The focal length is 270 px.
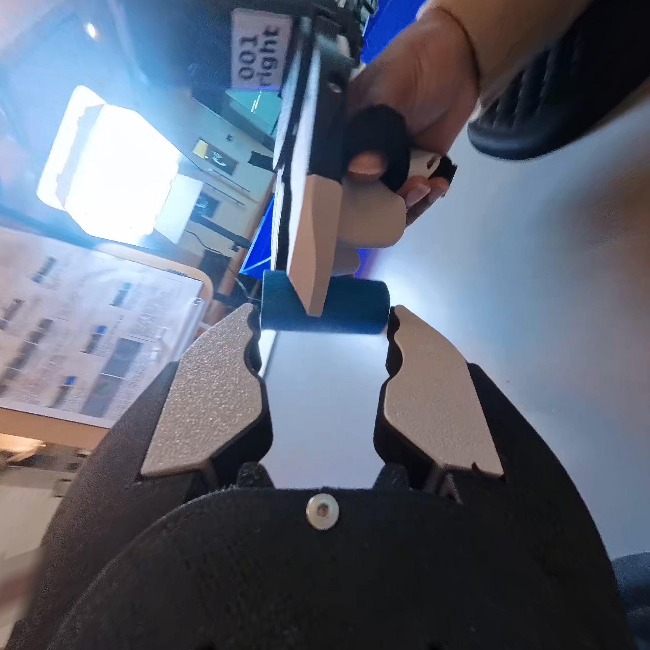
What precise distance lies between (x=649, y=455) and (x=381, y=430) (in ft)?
0.370

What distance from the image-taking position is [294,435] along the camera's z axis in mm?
334

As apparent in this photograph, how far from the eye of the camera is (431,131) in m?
0.162

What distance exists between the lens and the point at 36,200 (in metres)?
0.505

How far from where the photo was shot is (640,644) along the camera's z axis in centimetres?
8.0

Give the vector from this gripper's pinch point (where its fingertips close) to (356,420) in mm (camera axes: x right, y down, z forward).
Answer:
(29, 97, 106)

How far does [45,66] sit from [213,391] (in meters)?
5.077

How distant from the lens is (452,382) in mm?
83

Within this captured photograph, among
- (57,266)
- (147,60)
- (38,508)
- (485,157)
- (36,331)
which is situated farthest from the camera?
(38,508)

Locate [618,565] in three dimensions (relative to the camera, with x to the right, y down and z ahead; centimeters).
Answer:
(10.0, 8.2, 9.3)

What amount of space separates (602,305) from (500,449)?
0.121 m

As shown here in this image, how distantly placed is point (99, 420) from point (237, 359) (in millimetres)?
466

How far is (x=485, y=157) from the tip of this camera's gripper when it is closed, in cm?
21.5

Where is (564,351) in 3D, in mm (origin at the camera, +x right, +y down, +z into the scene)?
(121, 13, 138)

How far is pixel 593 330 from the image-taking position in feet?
0.430

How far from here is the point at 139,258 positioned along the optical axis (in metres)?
0.525

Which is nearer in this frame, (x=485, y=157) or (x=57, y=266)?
(x=485, y=157)

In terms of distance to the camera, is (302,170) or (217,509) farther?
(302,170)

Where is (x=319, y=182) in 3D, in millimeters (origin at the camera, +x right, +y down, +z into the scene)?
(-2, -56, 107)

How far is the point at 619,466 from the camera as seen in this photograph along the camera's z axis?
0.356ft

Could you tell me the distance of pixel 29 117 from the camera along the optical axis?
3.009 meters

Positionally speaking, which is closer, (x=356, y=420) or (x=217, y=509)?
(x=217, y=509)

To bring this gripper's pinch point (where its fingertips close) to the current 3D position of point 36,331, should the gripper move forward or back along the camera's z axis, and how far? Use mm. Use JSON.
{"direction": "forward", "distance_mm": 291}

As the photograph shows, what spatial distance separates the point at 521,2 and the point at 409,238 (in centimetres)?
16.6

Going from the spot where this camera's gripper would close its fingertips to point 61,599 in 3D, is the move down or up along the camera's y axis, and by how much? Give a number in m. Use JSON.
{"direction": "down", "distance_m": 0.052}

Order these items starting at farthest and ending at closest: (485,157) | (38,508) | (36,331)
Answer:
(38,508)
(36,331)
(485,157)

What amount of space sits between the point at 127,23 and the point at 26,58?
4.751 m
